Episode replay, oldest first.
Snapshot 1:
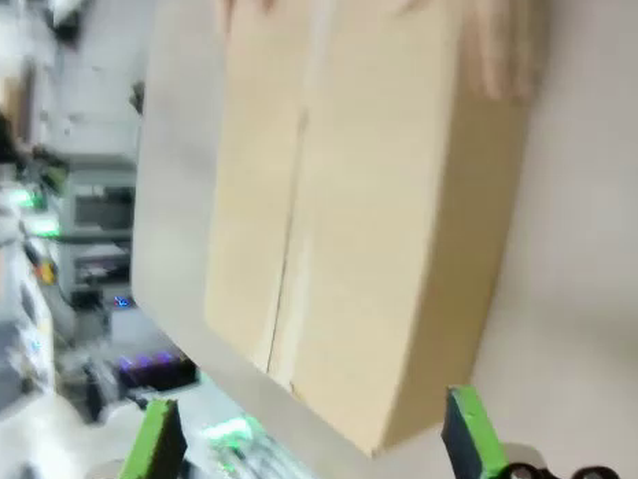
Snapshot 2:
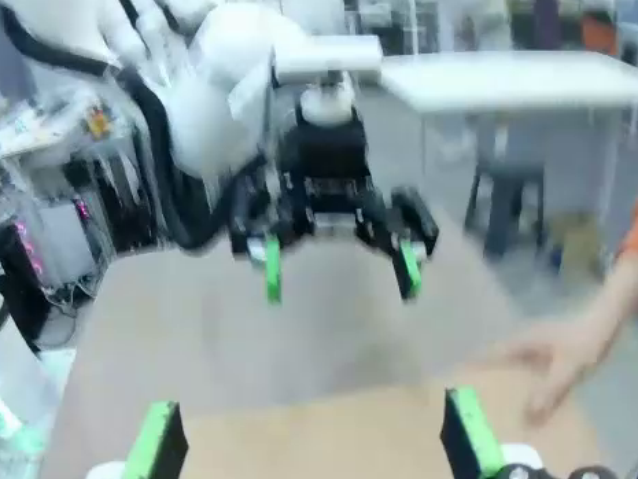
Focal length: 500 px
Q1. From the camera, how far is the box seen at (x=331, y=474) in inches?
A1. 13.1

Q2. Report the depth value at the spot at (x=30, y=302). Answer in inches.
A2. 76.2

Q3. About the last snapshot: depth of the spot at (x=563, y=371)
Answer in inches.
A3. 14.5

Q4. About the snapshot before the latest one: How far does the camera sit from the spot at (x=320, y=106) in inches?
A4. 14.0

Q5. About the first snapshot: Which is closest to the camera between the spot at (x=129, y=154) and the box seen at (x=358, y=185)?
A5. box seen at (x=358, y=185)

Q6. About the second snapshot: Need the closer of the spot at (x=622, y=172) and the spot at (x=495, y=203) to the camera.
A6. spot at (x=495, y=203)

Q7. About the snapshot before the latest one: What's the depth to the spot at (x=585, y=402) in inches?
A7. 12.1

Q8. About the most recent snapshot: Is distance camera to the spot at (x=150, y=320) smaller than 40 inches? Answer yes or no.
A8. yes

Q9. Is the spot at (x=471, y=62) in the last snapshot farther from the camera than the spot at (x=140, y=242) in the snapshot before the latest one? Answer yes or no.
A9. yes

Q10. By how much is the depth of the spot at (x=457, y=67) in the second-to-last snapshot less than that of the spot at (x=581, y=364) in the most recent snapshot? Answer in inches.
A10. 4.1

